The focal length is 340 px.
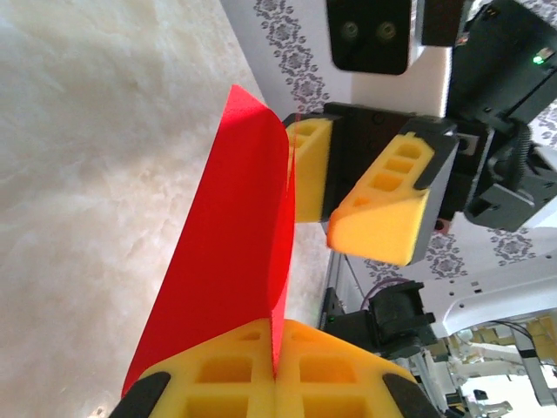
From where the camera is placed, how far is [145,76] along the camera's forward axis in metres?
0.319

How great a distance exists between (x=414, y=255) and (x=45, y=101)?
228mm

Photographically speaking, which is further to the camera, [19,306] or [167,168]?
[167,168]

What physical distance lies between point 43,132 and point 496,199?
30.3 centimetres

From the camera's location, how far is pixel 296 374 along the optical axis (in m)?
0.064

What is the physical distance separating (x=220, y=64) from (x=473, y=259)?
61.3 centimetres

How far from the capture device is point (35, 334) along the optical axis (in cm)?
16.1

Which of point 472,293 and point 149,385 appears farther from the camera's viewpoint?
point 472,293

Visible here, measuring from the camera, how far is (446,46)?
0.153 meters

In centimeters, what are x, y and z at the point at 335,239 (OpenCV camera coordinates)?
(2.3, 1.0, 12.7)

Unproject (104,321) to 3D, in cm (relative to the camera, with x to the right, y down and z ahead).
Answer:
(-9.7, 6.3, 19.6)

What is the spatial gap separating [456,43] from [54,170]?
0.224 meters

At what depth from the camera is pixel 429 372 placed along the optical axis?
4.211 ft

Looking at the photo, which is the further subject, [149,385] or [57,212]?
[57,212]

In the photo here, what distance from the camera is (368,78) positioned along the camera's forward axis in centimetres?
18.2

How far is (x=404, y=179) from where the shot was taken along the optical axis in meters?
0.132

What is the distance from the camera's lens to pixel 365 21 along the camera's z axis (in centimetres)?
15.6
